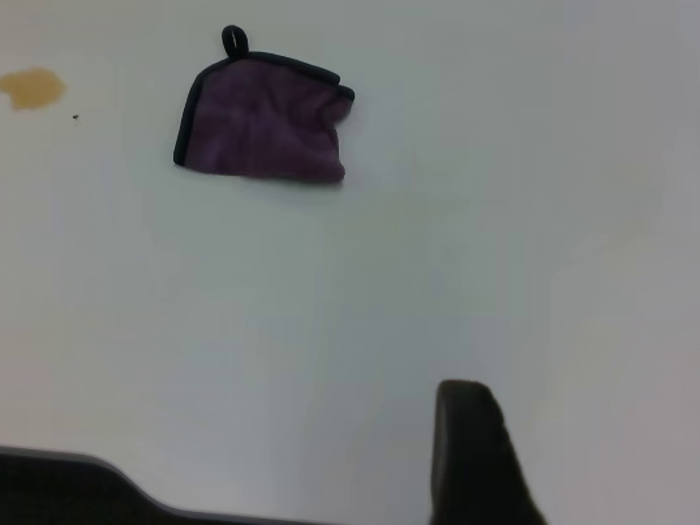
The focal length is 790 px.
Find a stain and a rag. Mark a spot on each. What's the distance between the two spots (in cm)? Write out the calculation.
Stain: pixel (30, 90), depth ≈ 59.0 cm
Rag: pixel (263, 134), depth ≈ 56.6 cm
Offset in the image plane ≈ 17.7 cm
Depth offset = 59.0 - 56.6 = 2.4 cm
Distance = sqrt(offset in the image plane^2 + depth offset^2) = sqrt(17.7^2 + 2.4^2) = 17.9 cm
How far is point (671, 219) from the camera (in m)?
0.563
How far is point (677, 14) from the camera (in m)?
0.669
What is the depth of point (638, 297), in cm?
52.9
